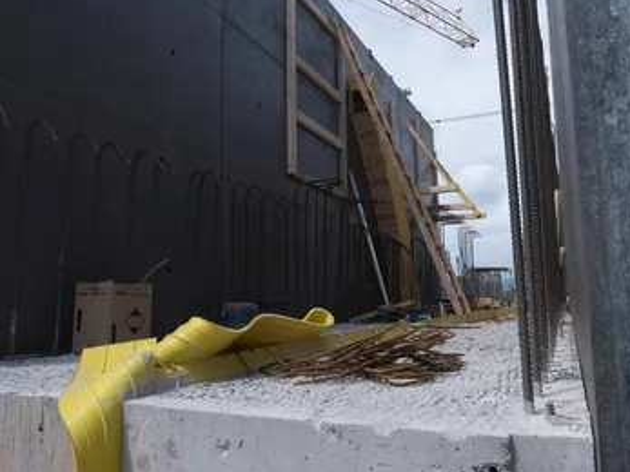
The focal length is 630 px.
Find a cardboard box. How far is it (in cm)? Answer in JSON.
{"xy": [109, 313], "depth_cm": 229.3}
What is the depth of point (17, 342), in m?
2.243
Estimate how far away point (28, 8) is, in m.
2.395
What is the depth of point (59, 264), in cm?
243.7
